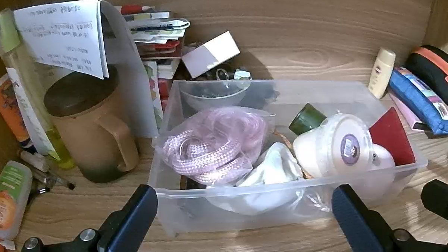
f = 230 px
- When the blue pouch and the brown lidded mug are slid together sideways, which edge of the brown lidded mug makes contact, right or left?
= right
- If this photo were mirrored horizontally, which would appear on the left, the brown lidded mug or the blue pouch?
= the blue pouch
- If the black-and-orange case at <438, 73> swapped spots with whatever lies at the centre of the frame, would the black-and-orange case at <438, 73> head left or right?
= left
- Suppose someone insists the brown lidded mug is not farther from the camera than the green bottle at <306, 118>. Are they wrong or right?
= right
